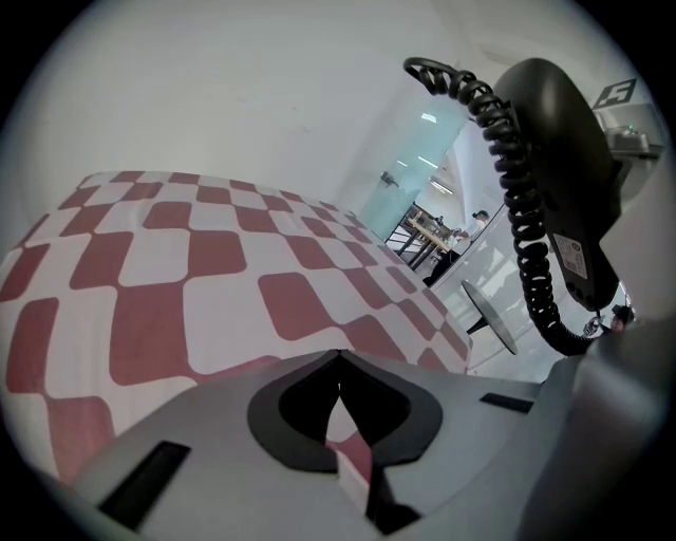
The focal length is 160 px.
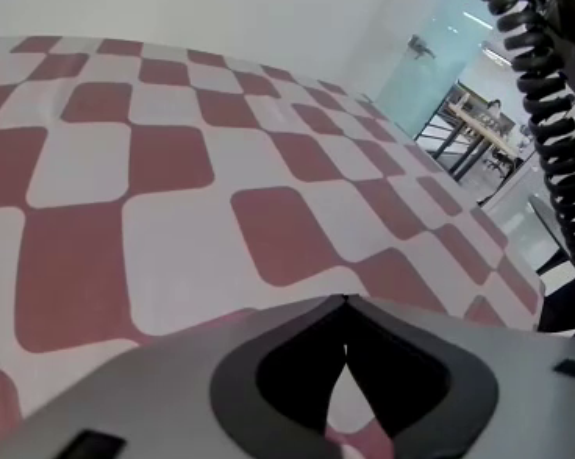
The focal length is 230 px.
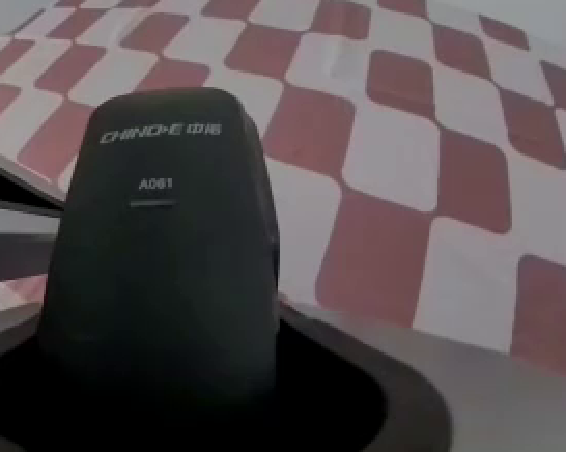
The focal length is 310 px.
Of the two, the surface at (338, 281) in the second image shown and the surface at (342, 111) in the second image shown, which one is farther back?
Comparing the surface at (338, 281) in the second image shown with the surface at (342, 111) in the second image shown, the object at greater depth is the surface at (342, 111) in the second image shown.

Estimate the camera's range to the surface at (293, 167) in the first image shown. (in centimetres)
From the lens, the surface at (293, 167) in the first image shown is about 88.0 cm away.

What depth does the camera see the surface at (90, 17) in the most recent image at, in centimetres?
Judging by eye, the surface at (90, 17) in the most recent image is 30.8 cm from the camera.

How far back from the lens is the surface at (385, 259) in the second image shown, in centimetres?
The range from the camera to the surface at (385, 259) in the second image shown is 19.6 cm.

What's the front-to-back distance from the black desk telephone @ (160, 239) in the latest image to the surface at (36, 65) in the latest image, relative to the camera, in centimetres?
The difference in camera distance, the surface at (36, 65) in the latest image minus the black desk telephone @ (160, 239) in the latest image, is 17.6 cm.

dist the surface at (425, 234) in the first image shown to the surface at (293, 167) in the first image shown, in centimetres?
distance from the surface at (425, 234) in the first image shown to the surface at (293, 167) in the first image shown is roughly 222.4 cm

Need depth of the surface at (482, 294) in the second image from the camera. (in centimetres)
Seen from the camera, the surface at (482, 294) in the second image lies at a depth of 20.5 cm.

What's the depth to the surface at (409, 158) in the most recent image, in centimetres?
Along the camera's viewing axis, the surface at (409, 158) in the most recent image is 25.2 cm out.

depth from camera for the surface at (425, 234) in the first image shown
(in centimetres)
The photo places the surface at (425, 234) in the first image shown at a depth of 232.4 cm.

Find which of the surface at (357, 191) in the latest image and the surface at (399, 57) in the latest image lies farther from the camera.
Given the surface at (357, 191) in the latest image and the surface at (399, 57) in the latest image, the farther one from the lens is the surface at (399, 57) in the latest image.

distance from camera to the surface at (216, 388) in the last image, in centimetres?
Measured from the camera, the surface at (216, 388) in the last image is 7.9 cm away.

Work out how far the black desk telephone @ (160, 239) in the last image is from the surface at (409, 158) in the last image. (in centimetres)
The 3D distance between the black desk telephone @ (160, 239) in the last image and the surface at (409, 158) in the last image comes to 22.0 cm.

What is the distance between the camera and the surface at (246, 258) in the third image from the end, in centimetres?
The surface at (246, 258) in the third image from the end appears at a camera distance of 18.1 cm.

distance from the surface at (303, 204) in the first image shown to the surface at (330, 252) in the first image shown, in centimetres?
The 3D distance between the surface at (303, 204) in the first image shown and the surface at (330, 252) in the first image shown comes to 21.6 cm.

